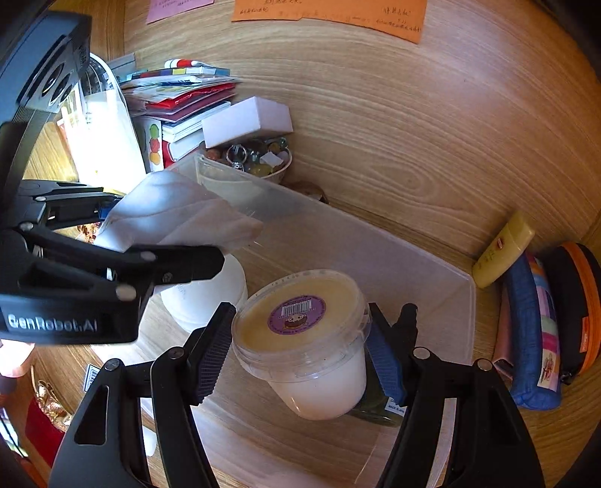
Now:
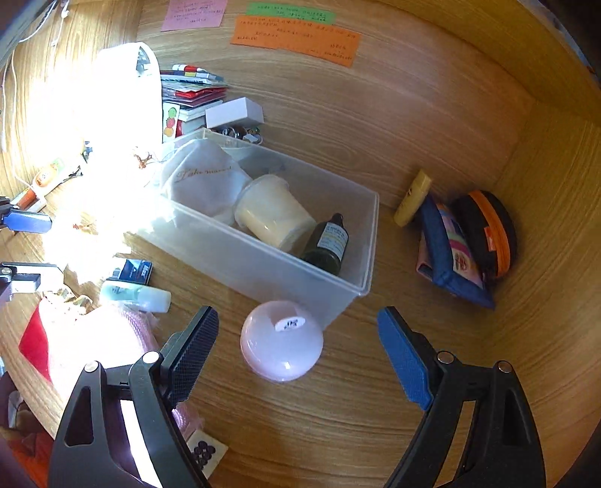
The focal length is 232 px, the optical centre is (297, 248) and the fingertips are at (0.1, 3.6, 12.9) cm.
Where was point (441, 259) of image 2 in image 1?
[530, 370]
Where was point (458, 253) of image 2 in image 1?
[548, 355]
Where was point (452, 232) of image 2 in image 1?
[546, 318]
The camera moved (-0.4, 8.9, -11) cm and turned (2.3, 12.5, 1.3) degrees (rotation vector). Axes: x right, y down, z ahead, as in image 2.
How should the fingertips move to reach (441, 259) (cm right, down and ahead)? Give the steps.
Same point in image 1: (530, 370)
Lens distortion: too large to triangulate
Depth ≈ 24.3 cm
Right of the camera ≈ 17.6 cm
Down from the camera ≈ 1.3 cm
Offset = (right, down, depth) - fingertips = (17.6, 1.3, 24.3) - (0.1, 3.6, 12.9) = (17.5, -2.3, 11.4) cm
Would the fingertips close on that exact spot? no
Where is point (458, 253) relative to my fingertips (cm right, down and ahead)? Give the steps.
Same point in image 1: (548, 355)
Lens distortion: too large to triangulate
Depth ≈ 24.3 cm
Right of the camera ≈ 20.6 cm
Down from the camera ≈ 0.6 cm
Offset = (right, down, depth) - fingertips = (20.6, 0.6, 24.3) - (0.1, 3.6, 12.9) = (20.5, -3.0, 11.4) cm
Would the fingertips close on that exact spot? no
